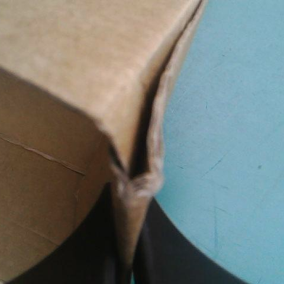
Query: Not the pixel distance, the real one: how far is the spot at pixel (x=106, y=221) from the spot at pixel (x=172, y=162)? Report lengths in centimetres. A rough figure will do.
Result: It comes to 20cm.
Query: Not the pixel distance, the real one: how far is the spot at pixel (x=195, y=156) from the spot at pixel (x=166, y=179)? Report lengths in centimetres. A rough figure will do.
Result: It comes to 4cm.
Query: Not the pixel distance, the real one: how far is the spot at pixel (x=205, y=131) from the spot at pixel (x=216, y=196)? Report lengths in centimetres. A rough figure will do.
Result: It comes to 6cm.
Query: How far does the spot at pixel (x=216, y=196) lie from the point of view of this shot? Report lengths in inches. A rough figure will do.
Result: Roughly 11in.
